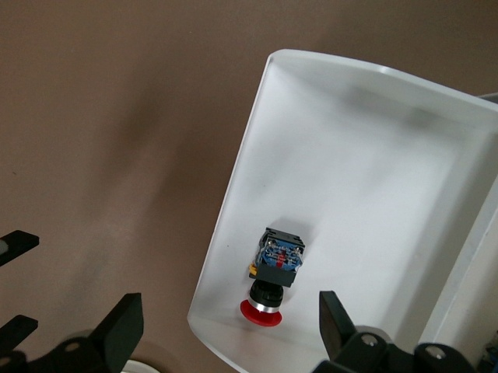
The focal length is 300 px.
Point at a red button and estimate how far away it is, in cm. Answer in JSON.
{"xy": [274, 273], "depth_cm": 25.8}
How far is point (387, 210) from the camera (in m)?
0.28
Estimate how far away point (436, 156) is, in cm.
26.7
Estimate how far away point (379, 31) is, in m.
0.38
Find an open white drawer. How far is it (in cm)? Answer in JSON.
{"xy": [350, 155], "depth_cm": 26.7}
